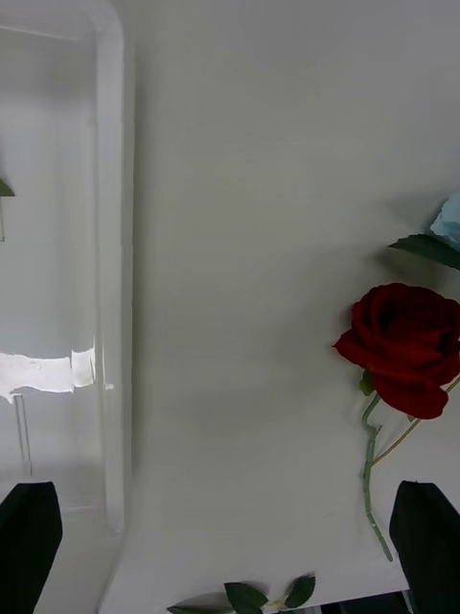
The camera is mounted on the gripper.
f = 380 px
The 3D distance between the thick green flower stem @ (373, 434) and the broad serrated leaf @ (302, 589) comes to 208 millimeters.
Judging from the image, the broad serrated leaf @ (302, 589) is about 37 millimeters long.
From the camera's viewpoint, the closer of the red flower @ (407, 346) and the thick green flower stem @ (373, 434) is the red flower.
